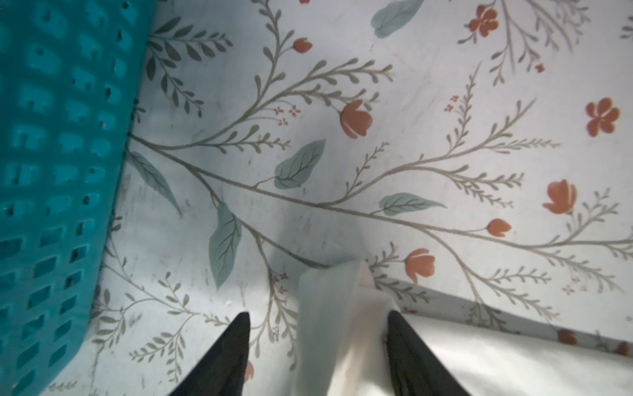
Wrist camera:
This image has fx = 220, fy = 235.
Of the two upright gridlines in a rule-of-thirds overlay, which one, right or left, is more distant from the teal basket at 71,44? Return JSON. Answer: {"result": "right"}
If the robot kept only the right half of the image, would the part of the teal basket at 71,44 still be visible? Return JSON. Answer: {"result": "no"}
